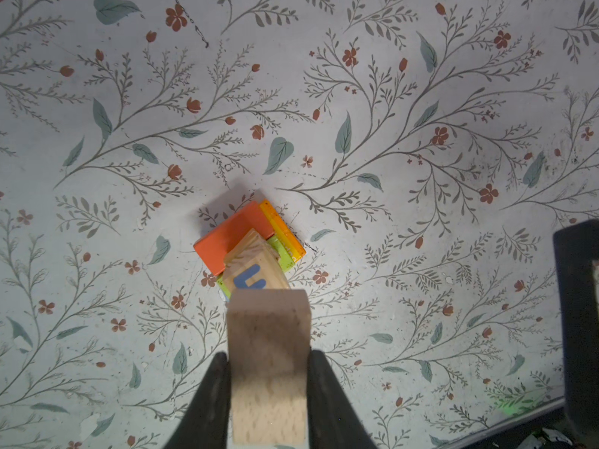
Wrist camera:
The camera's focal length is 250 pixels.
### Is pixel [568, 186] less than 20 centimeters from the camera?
No.

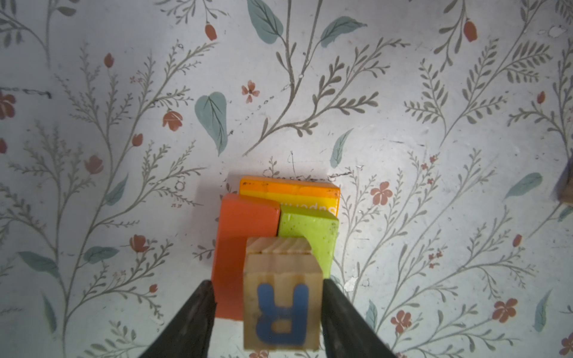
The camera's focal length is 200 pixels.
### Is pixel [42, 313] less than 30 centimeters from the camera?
Yes.

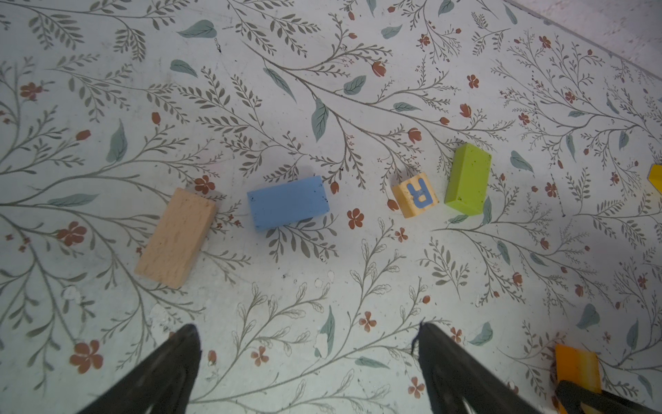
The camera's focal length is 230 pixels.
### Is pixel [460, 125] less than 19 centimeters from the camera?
No.

